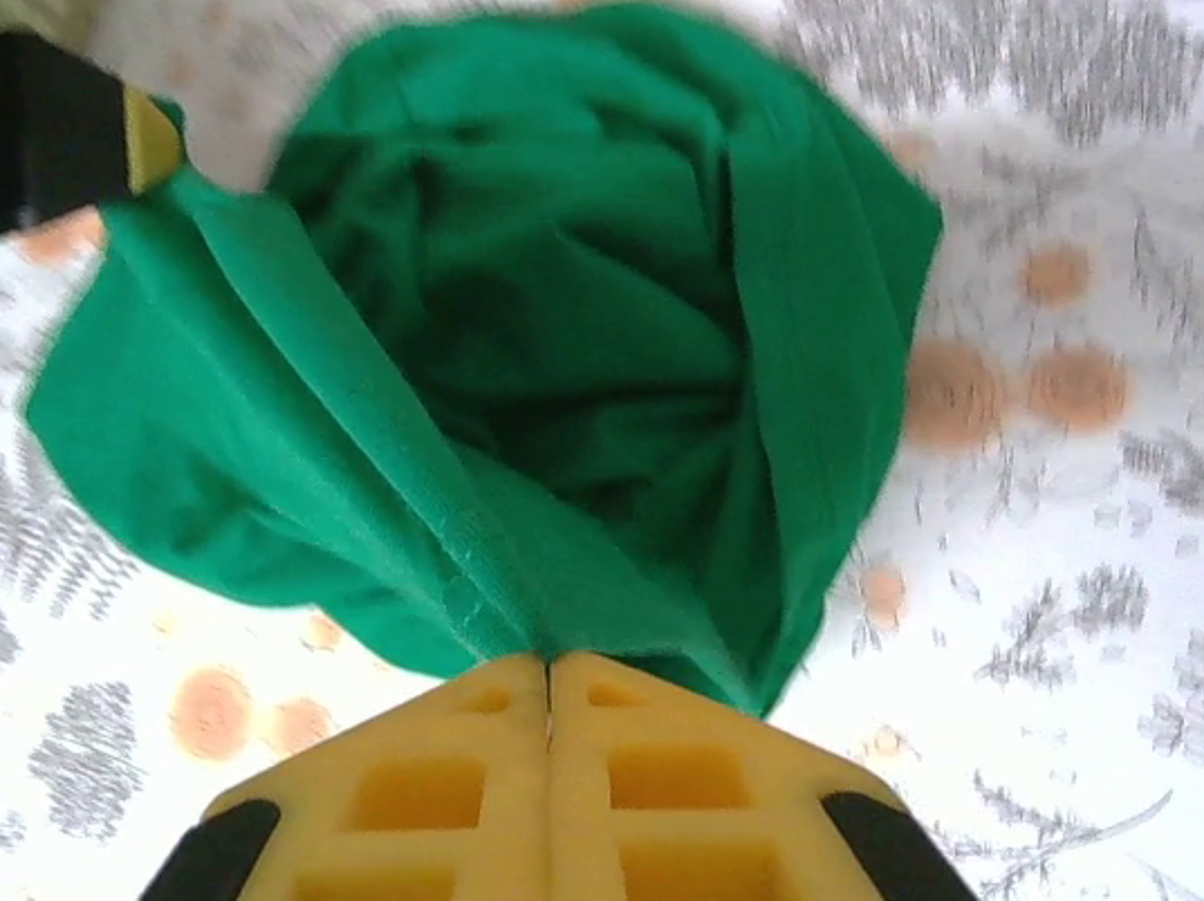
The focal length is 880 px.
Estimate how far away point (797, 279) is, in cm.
27.0
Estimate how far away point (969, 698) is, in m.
0.263
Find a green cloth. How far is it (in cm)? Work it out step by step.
Position in the image: (532, 373)
Edge pixels: (161, 186), (881, 474)
Span in pixels = sqrt((881 - 161)**2 + (474 - 186)**2) = 775 px
Real span ~ 25.0 cm
Distance = focal length * real span / span in pixels = 880 * 25.0 / 775 = 28.4 cm
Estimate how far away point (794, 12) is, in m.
0.339
